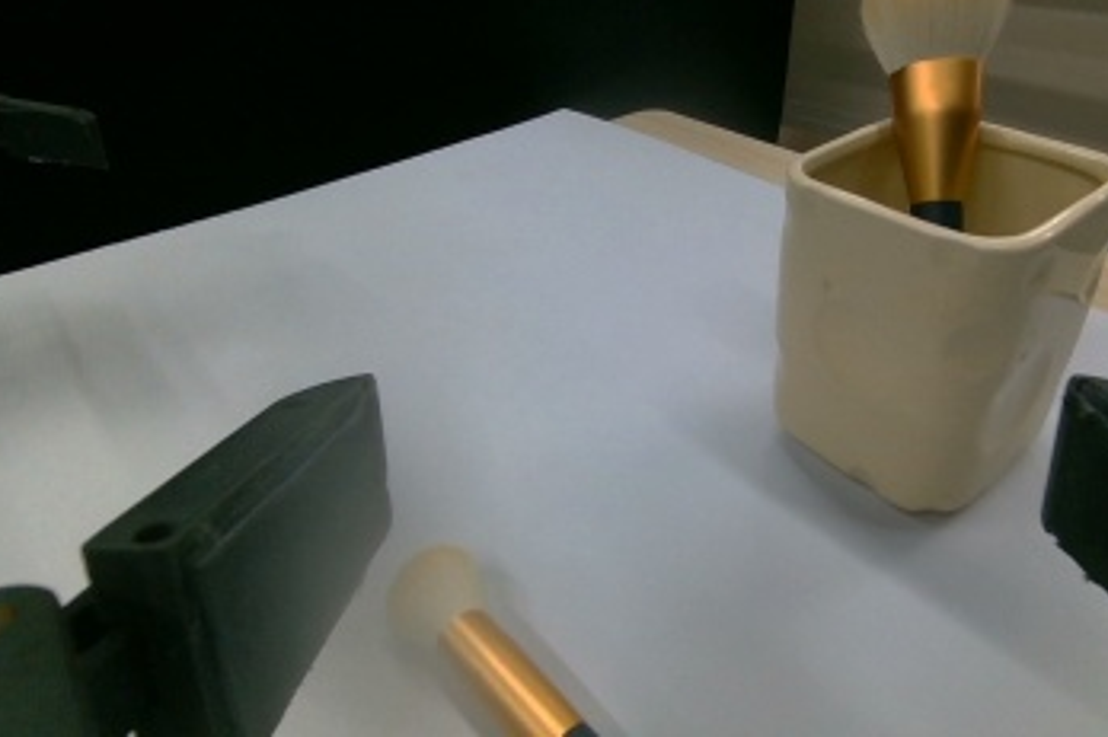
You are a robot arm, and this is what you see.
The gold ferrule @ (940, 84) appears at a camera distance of 223 millimetres.
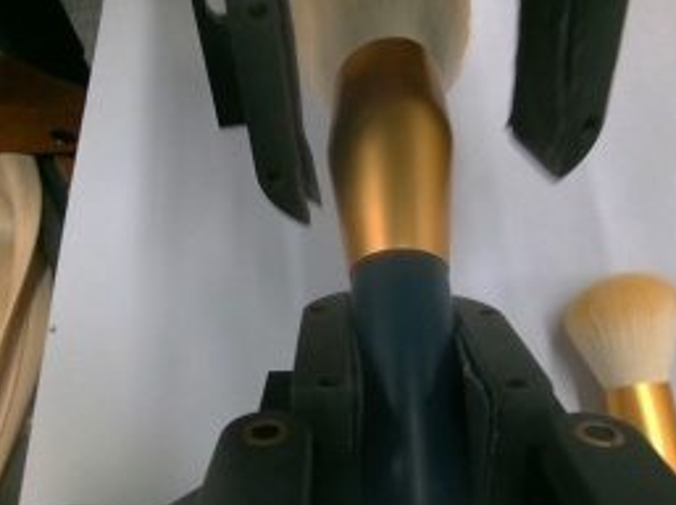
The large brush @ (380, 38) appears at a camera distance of 96 millimetres.
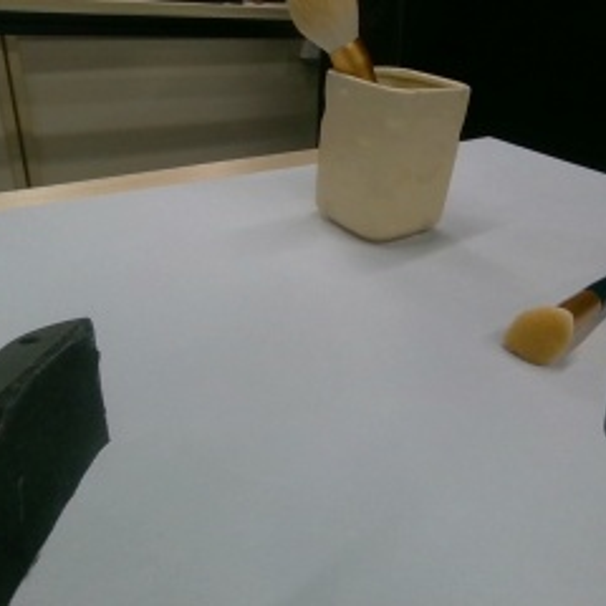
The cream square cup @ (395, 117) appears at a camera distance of 351 millimetres.
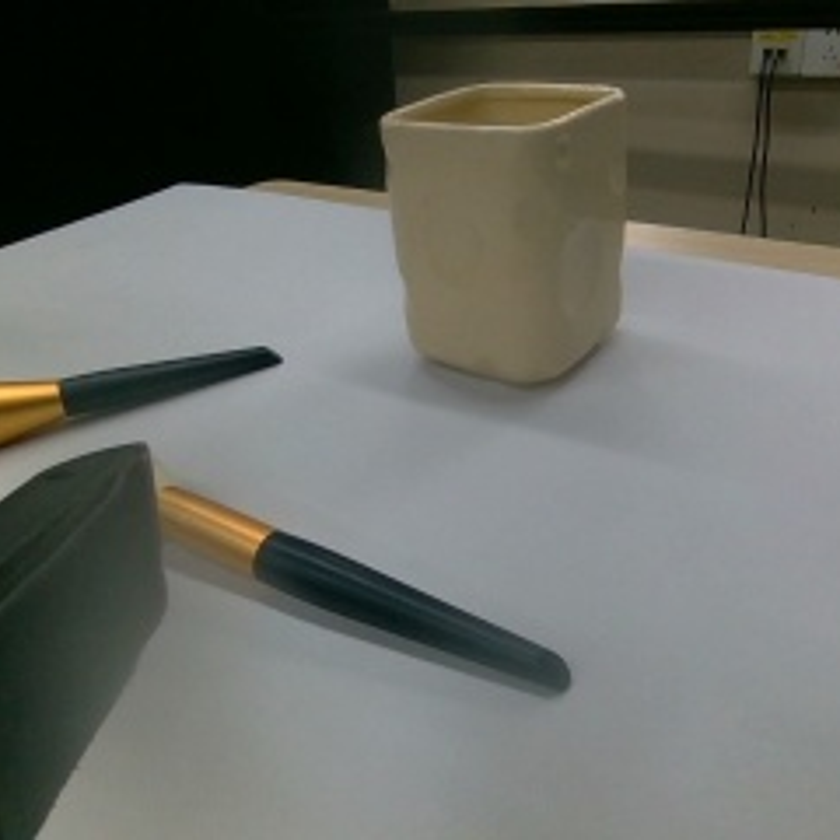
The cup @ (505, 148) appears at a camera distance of 268 millimetres.
